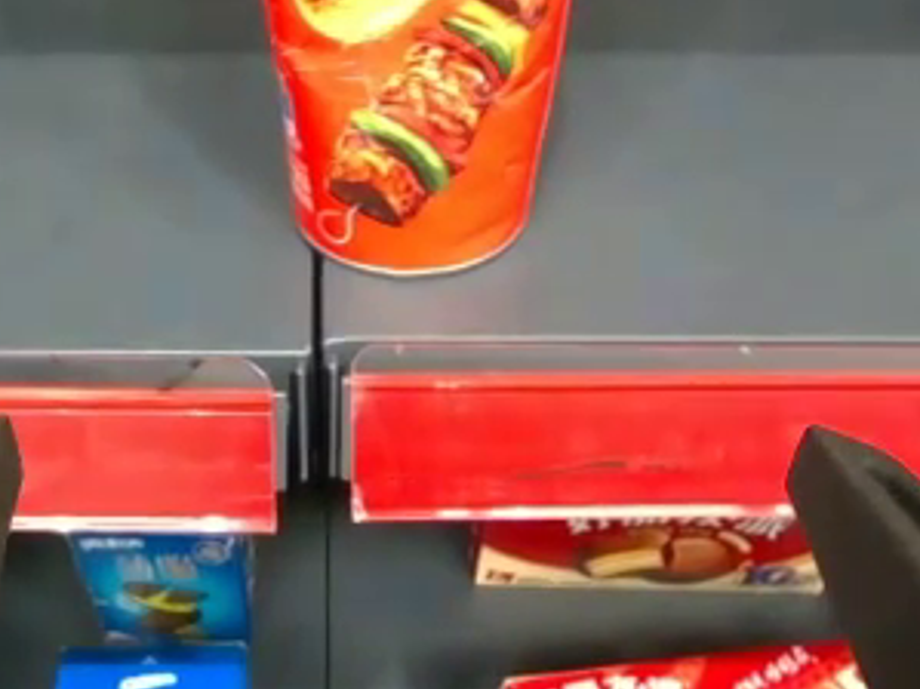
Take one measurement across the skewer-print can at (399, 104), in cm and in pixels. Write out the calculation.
Physical span: about 6.6 cm
Edge pixels: (290, 104), (549, 104)
Apparent span = 549 - 290 = 259 px
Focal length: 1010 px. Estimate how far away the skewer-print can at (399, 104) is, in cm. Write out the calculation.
Distance from the camera = focal length * physical span / apparent span = 1010 * 6.6 / 259 = 25.7 cm
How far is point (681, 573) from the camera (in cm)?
64.0
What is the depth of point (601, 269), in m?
0.285
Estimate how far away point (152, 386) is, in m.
0.273
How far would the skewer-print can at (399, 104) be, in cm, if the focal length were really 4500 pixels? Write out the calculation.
Distance from the camera = focal length * physical span / apparent span = 4500 * 6.6 / 259 = 114.7 cm
